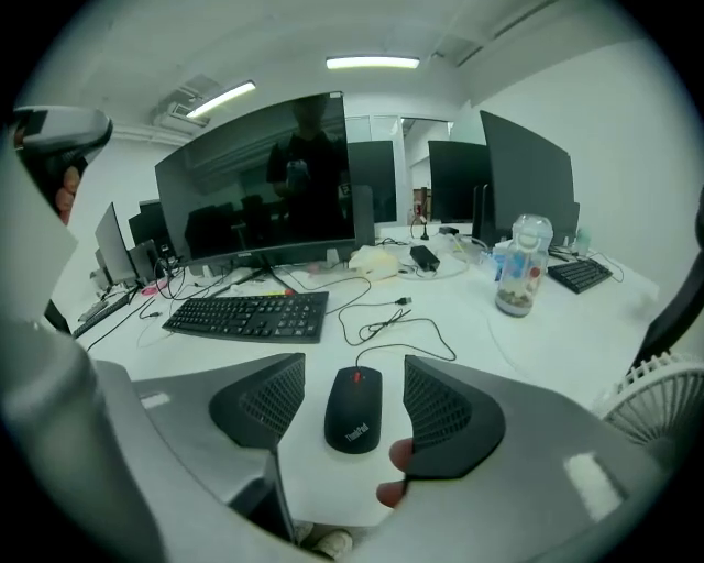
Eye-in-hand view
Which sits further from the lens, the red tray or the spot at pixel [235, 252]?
I can't find the red tray in this picture.
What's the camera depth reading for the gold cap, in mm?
I don't see any gold cap in this image.
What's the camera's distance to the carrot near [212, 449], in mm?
I don't see the carrot anywhere in the frame.
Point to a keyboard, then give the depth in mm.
[250, 315], 290 mm
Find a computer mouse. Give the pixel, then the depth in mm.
[355, 415], 118 mm
